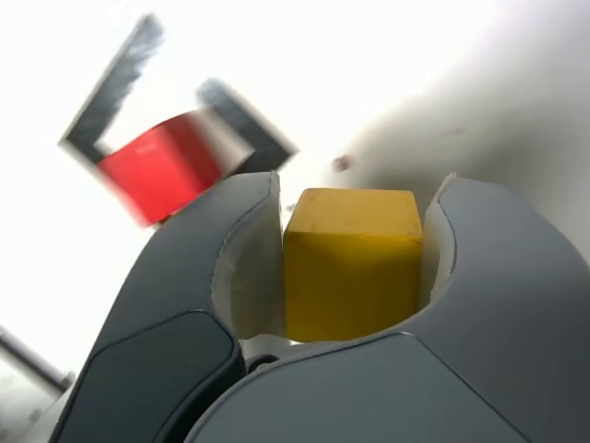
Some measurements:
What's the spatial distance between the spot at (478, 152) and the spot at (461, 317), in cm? Best guess: 17.6 cm.
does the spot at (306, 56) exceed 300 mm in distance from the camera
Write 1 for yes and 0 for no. 0
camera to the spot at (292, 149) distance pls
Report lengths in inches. 9.2 in from the camera.
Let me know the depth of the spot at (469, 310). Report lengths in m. Around 0.067 m.
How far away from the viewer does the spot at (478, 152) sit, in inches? I'd say 8.7 in.
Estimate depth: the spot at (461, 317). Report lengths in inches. Estimated at 2.6 in.
